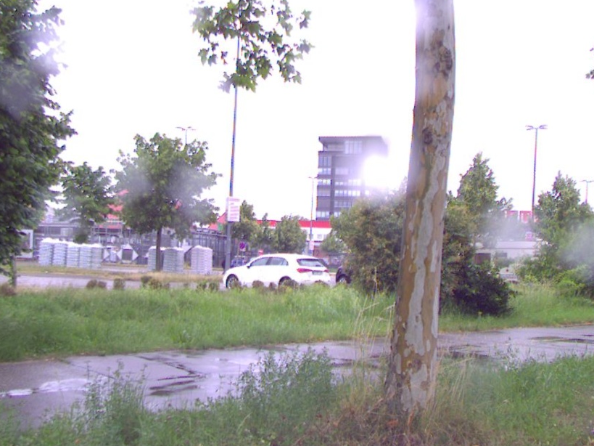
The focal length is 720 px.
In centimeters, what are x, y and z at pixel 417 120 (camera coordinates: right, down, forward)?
(83, -68, 510)

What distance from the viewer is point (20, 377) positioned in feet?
25.5

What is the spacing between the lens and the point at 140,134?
37.1m

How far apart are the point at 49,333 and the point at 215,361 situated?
2728mm

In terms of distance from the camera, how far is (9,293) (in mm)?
15696

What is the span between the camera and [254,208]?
5473 cm

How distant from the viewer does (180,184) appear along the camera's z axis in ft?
122

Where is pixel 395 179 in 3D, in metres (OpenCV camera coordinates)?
(2.58, -1.07, 19.31)

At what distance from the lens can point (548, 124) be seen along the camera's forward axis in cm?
5997

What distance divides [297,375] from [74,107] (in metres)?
13.9

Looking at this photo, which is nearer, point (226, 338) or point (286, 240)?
point (226, 338)

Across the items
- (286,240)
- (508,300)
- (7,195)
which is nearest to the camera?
(7,195)

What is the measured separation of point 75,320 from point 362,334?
9.28 meters

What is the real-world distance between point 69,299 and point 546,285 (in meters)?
12.8

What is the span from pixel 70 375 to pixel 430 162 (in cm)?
521

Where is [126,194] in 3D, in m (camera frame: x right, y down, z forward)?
(-8.81, -1.41, 36.84)

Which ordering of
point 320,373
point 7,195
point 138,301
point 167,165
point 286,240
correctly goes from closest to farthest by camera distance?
1. point 320,373
2. point 7,195
3. point 138,301
4. point 167,165
5. point 286,240

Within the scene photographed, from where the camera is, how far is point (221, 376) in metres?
8.60

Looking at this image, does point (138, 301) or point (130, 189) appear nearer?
point (138, 301)

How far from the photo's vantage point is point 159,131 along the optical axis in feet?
122

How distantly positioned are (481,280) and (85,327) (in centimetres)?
1053

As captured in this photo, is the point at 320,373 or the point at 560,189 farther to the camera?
the point at 560,189

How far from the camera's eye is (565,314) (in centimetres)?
1954
